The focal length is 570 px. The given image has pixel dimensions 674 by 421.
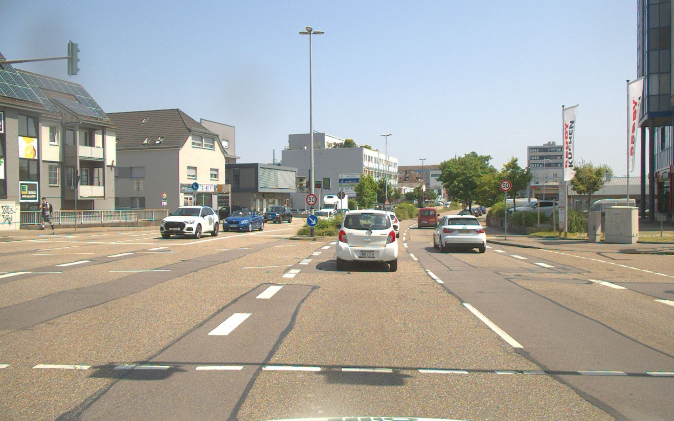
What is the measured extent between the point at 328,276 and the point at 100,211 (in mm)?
42359

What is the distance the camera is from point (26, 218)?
34.8 metres

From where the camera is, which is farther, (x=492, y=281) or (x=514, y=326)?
(x=492, y=281)

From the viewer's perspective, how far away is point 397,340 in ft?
22.3

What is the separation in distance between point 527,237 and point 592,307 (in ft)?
71.4

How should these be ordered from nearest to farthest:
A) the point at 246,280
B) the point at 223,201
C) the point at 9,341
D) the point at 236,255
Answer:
the point at 9,341, the point at 246,280, the point at 236,255, the point at 223,201

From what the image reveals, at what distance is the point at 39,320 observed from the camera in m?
7.65

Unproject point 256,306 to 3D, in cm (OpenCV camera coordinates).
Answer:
(-137, 152, 904)

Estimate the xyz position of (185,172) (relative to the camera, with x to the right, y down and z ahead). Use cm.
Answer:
(-1731, -358, 6236)

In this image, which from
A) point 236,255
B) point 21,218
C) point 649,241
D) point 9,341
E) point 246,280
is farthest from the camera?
point 21,218

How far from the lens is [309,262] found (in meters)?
16.5

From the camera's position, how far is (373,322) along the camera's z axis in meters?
7.83

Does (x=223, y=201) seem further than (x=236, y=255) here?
Yes

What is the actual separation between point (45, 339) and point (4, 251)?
1542cm

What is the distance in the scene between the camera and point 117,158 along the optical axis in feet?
209

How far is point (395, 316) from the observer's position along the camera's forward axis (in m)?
8.41

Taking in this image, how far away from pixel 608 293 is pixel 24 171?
4176cm

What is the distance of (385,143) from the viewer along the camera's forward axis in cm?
7148

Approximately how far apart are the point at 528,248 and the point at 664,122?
2557 cm

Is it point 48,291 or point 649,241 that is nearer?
point 48,291

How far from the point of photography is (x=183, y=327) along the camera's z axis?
734 cm

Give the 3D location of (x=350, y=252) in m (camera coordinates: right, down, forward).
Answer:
(0.20, 1.07, 14.03)

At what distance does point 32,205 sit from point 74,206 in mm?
6676
